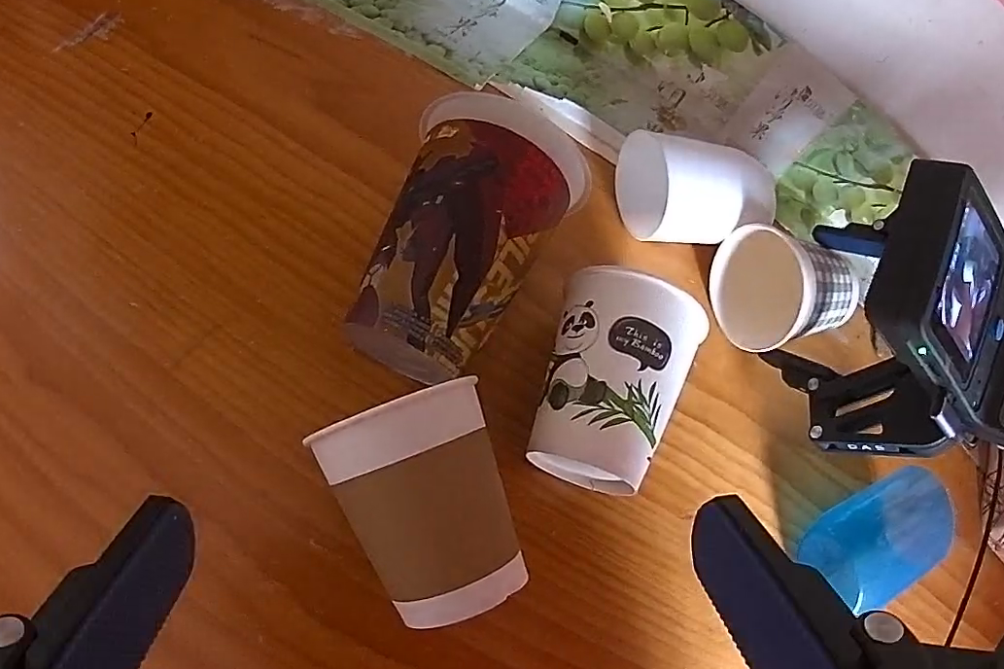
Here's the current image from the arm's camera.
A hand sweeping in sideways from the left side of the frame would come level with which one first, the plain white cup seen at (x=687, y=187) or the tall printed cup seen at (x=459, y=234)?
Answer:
the tall printed cup
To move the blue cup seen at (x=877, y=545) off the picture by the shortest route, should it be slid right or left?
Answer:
right
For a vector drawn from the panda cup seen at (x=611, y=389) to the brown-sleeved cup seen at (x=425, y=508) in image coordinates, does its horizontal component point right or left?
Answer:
left
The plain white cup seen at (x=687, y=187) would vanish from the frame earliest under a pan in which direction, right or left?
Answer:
left
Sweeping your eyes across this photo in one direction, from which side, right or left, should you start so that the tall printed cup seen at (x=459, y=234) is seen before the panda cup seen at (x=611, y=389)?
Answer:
left
